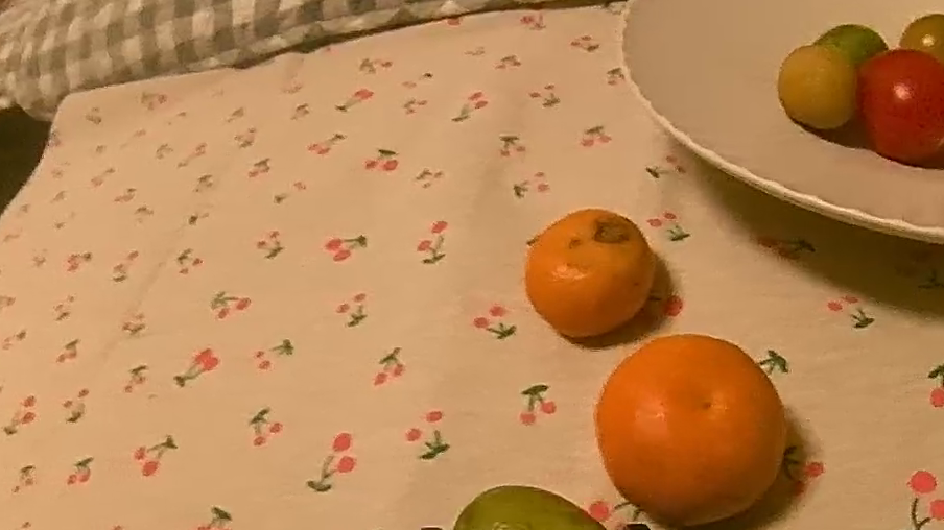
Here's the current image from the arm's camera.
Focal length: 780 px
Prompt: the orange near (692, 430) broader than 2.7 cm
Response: Yep.

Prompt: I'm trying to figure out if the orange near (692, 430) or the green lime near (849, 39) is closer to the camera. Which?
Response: The orange.

